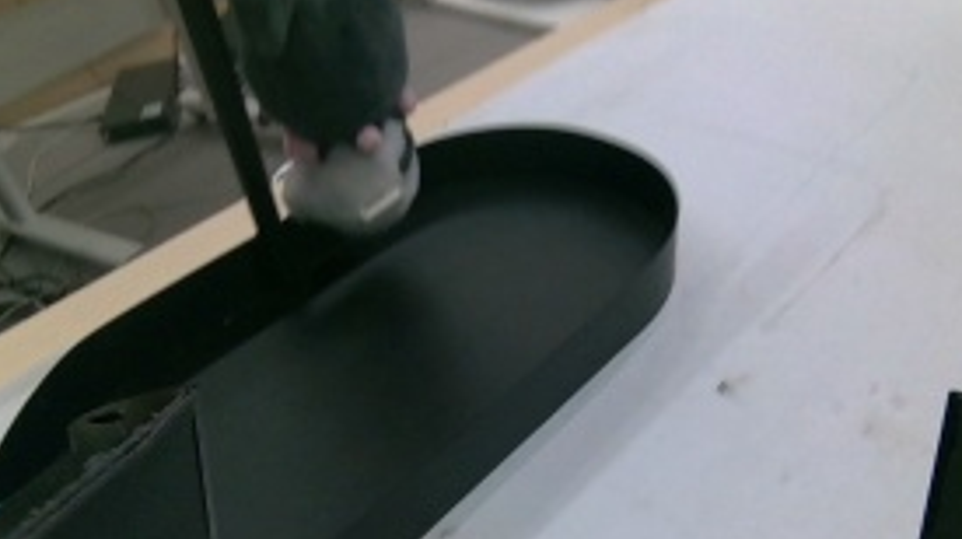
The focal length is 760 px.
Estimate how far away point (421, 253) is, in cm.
36.0
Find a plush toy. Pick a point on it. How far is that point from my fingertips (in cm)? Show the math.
Where the fingertips would meet: pixel (559, 420), depth: about 11.2 cm
Plush toy: pixel (316, 19), depth: about 25.2 cm
Forward = object depth - fingertip depth = 25.2 - 11.2 = 14.0 cm
Right of the fingertips: about -6.8 cm
Down from the fingertips: about -12.6 cm
Total distance = sqrt(forward^2 + right^2 + down^2) = sqrt(14.0^2 + (-6.8)^2 + (-12.6)^2) = 20.0 cm
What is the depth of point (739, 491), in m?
0.243
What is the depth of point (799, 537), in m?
0.229
